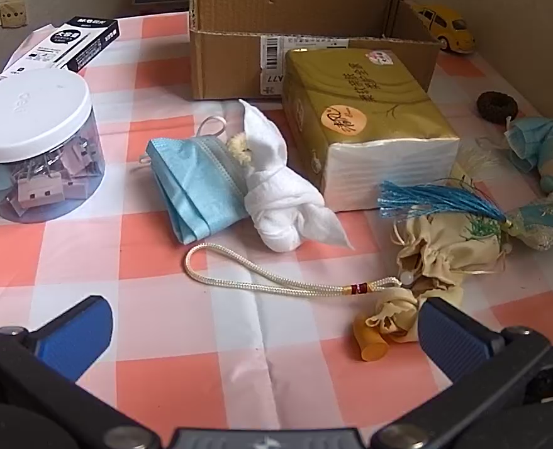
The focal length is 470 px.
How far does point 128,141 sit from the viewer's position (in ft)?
1.20

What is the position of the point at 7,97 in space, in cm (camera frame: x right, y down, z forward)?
(-19.2, -8.8, 28.5)

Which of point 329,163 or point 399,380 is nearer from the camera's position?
point 399,380

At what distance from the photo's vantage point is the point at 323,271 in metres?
0.28

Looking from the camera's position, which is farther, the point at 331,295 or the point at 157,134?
the point at 157,134

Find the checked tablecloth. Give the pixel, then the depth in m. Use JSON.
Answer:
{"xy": [158, 371], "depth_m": 0.232}

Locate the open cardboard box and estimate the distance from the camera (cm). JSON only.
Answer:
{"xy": [308, 44], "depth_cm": 36.9}

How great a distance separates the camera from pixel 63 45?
443 millimetres

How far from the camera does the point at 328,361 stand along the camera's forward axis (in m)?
0.24

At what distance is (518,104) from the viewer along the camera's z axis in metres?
0.45

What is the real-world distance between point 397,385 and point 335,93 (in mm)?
196

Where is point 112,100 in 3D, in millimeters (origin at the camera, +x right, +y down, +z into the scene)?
(-154, -114, 409)

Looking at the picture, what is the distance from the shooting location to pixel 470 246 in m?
0.27

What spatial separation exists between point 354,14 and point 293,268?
0.33 meters

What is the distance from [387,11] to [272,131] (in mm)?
299

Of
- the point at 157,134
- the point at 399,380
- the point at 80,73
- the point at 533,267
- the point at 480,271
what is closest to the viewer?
the point at 399,380

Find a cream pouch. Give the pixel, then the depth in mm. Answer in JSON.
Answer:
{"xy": [445, 251], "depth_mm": 263}

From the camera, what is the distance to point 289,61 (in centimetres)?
35.7

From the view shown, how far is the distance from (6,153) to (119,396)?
161mm

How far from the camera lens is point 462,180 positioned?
1.128 feet
